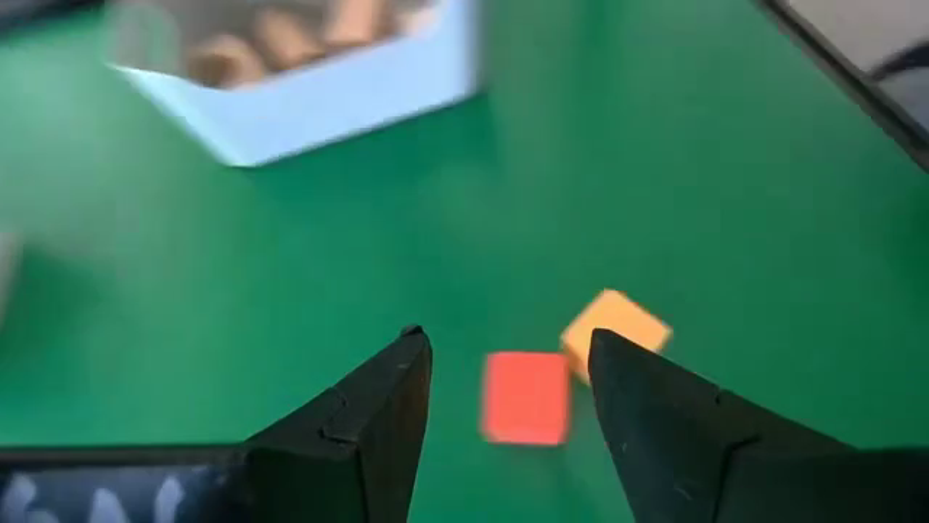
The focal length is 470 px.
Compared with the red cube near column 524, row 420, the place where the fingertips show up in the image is higher.
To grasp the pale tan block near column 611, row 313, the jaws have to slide right.
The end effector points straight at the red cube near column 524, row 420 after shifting 1.1 cm to the right and 6.0 cm down.
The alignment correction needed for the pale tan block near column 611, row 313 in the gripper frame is 4.7 cm to the right and 2.7 cm down.
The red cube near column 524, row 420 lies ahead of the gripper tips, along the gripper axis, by 5.1 cm.
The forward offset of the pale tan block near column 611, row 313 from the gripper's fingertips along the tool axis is 7.4 cm.
